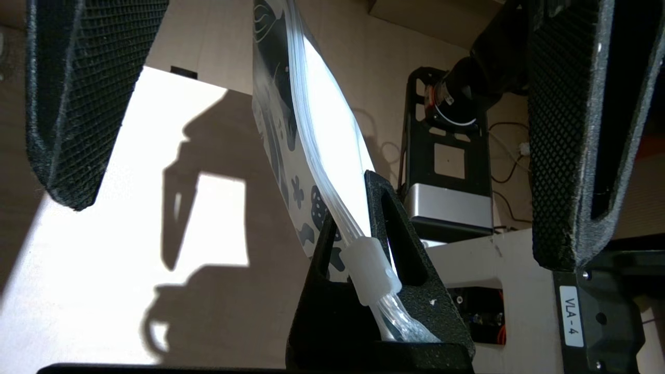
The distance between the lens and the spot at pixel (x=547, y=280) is 254 mm.
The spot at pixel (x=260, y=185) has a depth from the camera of 289 mm.
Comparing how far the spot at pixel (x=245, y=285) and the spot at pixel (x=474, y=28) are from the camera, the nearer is the spot at pixel (x=245, y=285).
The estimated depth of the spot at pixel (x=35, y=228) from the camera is 230 mm.
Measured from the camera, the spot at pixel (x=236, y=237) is 270 mm away.
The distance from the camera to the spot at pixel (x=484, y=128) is 569 mm.
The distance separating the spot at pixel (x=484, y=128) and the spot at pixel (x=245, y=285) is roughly 485 mm.
